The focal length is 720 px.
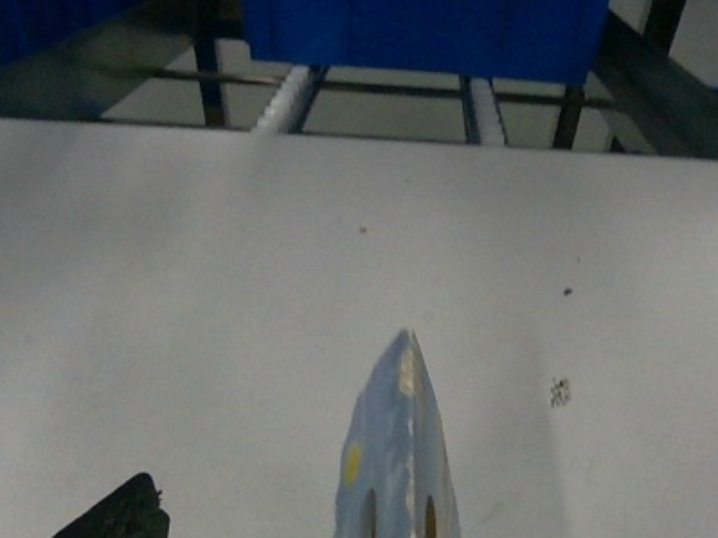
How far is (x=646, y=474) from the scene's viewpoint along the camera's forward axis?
0.31 m

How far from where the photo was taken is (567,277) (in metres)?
0.42

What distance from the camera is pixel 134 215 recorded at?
1.518 ft

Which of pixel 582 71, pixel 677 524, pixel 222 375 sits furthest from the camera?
pixel 582 71

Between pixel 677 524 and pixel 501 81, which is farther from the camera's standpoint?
pixel 501 81

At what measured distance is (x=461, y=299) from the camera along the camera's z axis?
403 mm

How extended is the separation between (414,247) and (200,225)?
0.13m

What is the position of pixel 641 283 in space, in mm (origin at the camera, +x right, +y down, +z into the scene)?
(165, 8, 415)

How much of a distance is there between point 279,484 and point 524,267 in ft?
0.65

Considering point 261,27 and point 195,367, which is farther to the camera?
point 261,27

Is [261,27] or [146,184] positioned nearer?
[146,184]

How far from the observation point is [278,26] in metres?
0.93

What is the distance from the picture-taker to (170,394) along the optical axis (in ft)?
1.15

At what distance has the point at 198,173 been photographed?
19.62 inches

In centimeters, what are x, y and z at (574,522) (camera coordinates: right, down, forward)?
(9.1, 10.7, 29.2)

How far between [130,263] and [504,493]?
25.1 centimetres

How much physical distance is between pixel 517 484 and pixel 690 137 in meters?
0.56

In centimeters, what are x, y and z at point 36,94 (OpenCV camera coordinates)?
(-30.0, -16.2, 70.9)

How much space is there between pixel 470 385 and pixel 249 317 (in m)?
0.12

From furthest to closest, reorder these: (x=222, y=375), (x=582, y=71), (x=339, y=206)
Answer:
(x=582, y=71)
(x=339, y=206)
(x=222, y=375)

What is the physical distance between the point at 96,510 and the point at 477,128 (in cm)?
72.5

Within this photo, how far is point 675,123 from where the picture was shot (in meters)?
0.78

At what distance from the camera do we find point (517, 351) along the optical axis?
14.60 inches
